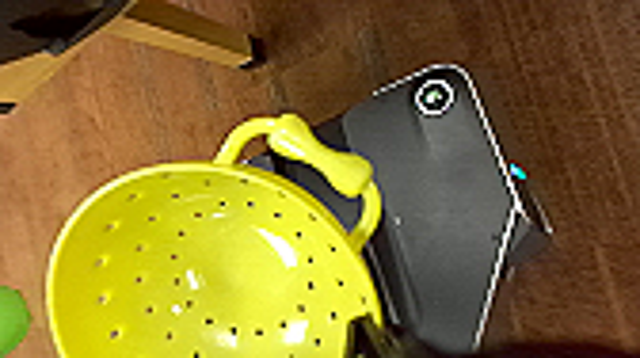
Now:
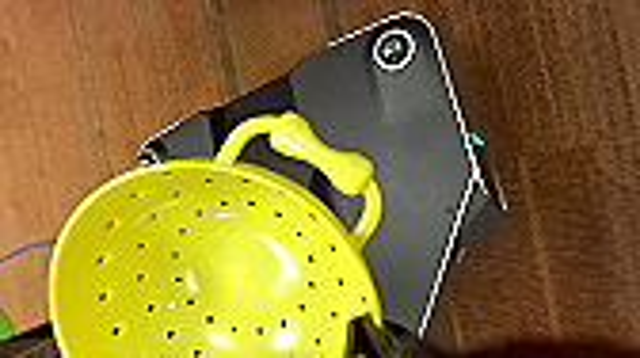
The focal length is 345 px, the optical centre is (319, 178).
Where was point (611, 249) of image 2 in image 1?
out of view
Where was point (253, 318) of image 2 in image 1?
moved
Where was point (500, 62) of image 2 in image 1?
[569, 156]
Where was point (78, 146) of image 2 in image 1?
hidden
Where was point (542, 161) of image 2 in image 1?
[621, 252]
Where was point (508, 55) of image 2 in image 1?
[576, 149]
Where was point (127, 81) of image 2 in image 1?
[202, 157]
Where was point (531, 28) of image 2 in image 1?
[599, 124]
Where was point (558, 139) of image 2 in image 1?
[636, 231]
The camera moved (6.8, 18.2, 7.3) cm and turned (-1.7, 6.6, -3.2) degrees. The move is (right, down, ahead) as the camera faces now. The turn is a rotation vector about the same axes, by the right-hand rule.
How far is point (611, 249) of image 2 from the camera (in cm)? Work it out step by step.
Match in image 1: out of view, so can't triangulate
Depth by eye ≈ 61.1 cm
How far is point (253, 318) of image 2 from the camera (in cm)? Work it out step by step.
Match in image 1: it moved, so can't triangulate
Depth by eye ≈ 15.1 cm
